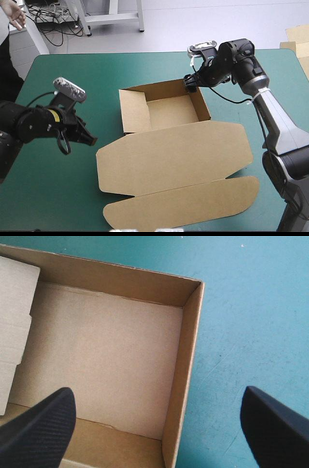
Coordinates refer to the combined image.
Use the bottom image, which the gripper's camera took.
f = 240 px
Q1. The cover located at (12, 318): how do the jaws need to move on all three axes to get there? Tell me briefly.
A1. Move 16.2 centimetres to the left, 0.1 centimetres up and 15.8 centimetres forward.

